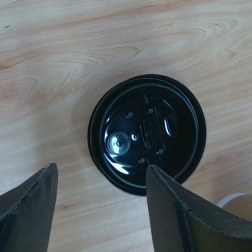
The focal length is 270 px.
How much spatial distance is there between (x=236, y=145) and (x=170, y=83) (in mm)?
98

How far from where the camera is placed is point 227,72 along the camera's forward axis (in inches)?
10.01

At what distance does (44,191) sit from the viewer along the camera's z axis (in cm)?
11.0

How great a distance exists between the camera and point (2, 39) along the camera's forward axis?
0.204m

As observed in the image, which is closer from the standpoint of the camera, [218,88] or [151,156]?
[151,156]

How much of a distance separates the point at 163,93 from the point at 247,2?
12.3 centimetres

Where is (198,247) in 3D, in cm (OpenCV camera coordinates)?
(1.8, 3.0, 6.8)

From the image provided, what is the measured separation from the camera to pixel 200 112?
0.216m

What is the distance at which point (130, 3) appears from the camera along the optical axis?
0.748 ft

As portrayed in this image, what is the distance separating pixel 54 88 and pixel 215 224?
17.3cm

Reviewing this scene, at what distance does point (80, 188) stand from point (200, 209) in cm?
15.3

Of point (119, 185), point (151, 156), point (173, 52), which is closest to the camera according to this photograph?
point (119, 185)

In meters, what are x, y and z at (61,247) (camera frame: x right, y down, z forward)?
(-0.055, 0.104, 0.223)

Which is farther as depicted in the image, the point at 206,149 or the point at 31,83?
the point at 206,149

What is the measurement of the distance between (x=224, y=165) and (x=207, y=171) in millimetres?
18

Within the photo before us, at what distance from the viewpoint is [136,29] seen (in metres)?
0.231

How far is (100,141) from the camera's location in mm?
200

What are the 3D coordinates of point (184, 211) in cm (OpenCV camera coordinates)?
(1.8, 2.6, 8.4)

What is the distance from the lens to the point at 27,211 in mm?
85

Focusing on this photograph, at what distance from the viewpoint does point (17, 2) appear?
0.205 meters

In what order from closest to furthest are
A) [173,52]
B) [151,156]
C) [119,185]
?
[119,185], [151,156], [173,52]

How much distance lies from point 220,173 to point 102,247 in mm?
127

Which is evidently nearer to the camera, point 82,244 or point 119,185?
point 119,185
